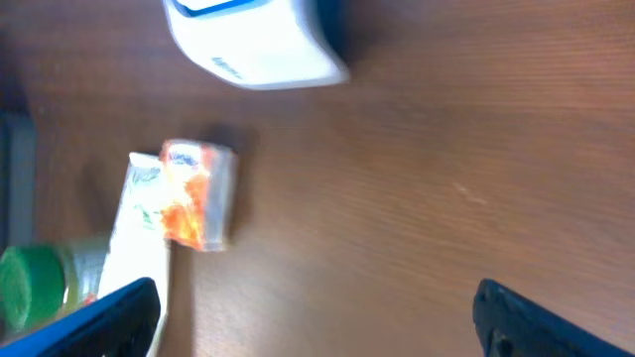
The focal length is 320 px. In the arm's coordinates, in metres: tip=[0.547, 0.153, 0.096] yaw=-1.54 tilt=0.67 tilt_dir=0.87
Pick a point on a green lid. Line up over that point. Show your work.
Green lid: pixel (32, 273)
Where the gripper would land: (406, 240)
Gap right in the picture ~ -0.275 m
Gap up in the picture ~ -0.043 m
Picture right, in the arm's axes = (cos(yaw), sin(yaw)) = (cos(-1.54), sin(-1.54)) = (0.031, -1.000)
Picture up, in the arm's axes = (-sin(yaw), cos(yaw)) = (1.000, 0.031)
Move = gap right * picture right + gap up * picture up = -0.275 * (0.031, -1.000) + (-0.043) * (1.000, 0.031) = (-0.052, 0.274) m
Goal = tip + move = (0.547, 0.153) + (-0.052, 0.274) = (0.495, 0.427) m
Distance to move = sqrt((-0.052)**2 + 0.274**2) = 0.279 m
Lined up already (within 0.02 m)? 0.279 >= 0.02, so no
